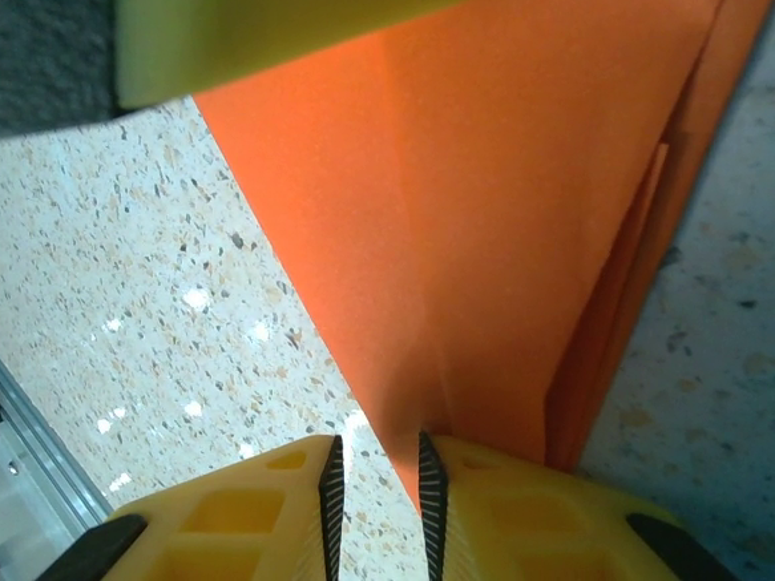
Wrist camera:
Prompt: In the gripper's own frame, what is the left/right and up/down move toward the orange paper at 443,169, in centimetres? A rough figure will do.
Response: right: 1, up: 5

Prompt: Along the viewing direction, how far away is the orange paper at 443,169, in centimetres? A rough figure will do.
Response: 7

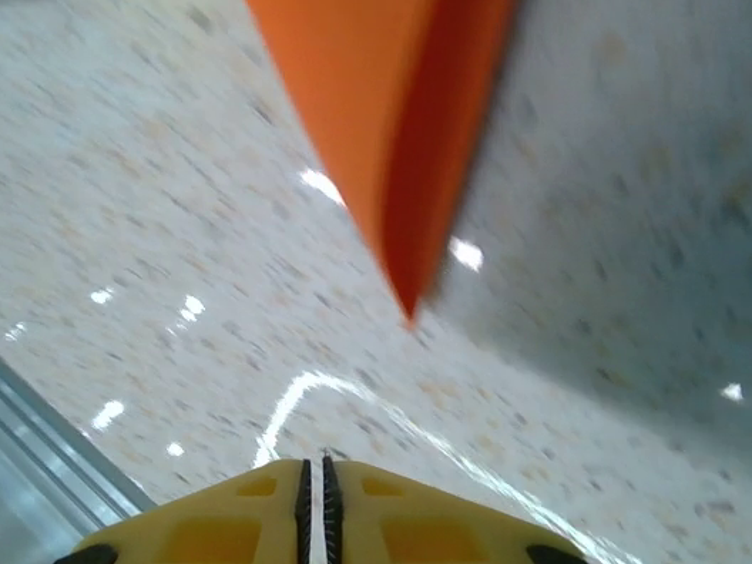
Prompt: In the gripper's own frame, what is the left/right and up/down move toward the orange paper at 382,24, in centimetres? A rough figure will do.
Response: right: 1, up: 7

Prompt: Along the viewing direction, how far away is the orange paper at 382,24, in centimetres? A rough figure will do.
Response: 9

